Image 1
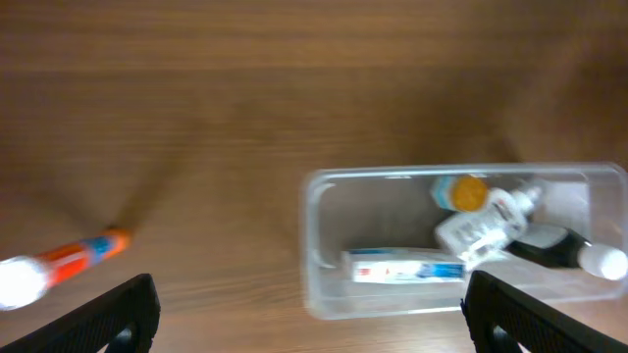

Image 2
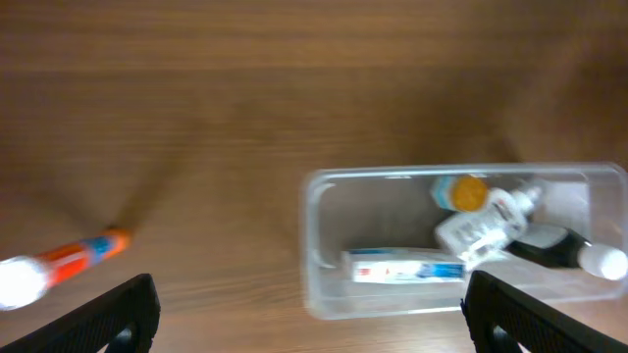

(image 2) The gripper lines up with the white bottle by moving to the right.
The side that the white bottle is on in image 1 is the right.
